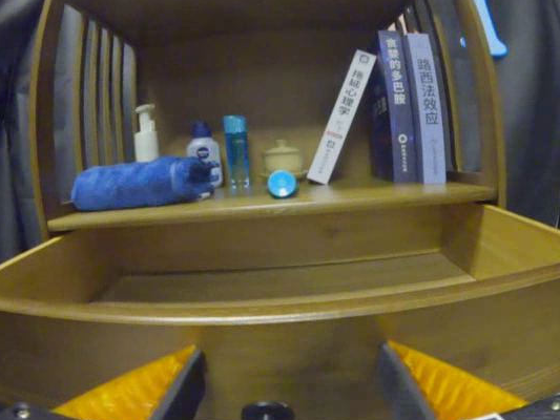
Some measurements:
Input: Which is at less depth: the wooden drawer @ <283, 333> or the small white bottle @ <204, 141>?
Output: the wooden drawer
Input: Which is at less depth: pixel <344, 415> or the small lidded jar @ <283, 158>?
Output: pixel <344, 415>
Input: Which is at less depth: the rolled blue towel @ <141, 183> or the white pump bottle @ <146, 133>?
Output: the rolled blue towel
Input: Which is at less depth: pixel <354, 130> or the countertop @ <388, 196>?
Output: the countertop @ <388, 196>
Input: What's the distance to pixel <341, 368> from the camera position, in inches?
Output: 5.3 inches
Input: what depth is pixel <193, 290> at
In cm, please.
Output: 39.8 centimetres
